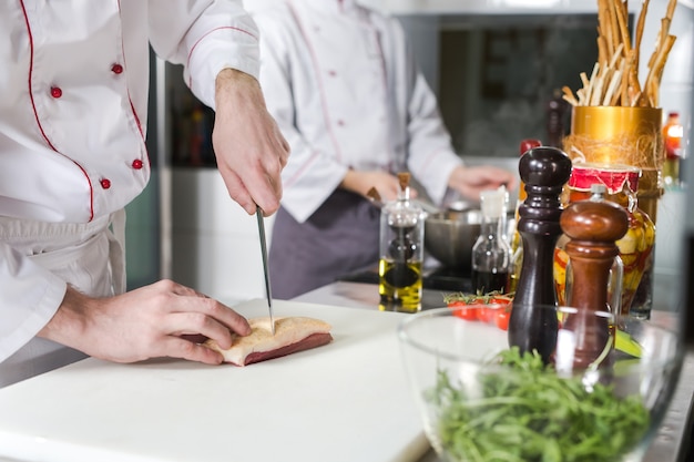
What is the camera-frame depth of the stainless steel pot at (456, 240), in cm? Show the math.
Edges: (452, 212), (453, 269)
Real size across the view: about 9.6 cm
Size in pixels = sqrt((453 - 452)^2 + (269 - 212)^2) = 57 px
Focal length: about 860 px
Depth = focal length * real size / size in pixels = 860 * 9.6 / 57 = 144.8 cm
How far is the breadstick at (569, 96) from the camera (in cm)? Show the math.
Edges: (563, 86), (576, 105)
Real size across the view: about 3.3 cm
Size in pixels = sqrt((576 - 563)^2 + (105 - 86)^2) = 23 px
Depth = focal length * real size / size in pixels = 860 * 3.3 / 23 = 123.4 cm
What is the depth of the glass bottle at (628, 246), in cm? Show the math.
Edges: (639, 169), (619, 310)
Real size across the view: about 16.6 cm
Size in pixels = sqrt((639 - 619)^2 + (310 - 169)^2) = 142 px
Depth = focal length * real size / size in pixels = 860 * 16.6 / 142 = 100.5 cm
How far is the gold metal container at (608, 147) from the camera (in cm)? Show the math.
Edges: (654, 107), (654, 223)
Real size across the view: about 15.3 cm
Size in pixels = 223 - 107 = 116 px
Depth = focal length * real size / size in pixels = 860 * 15.3 / 116 = 113.4 cm
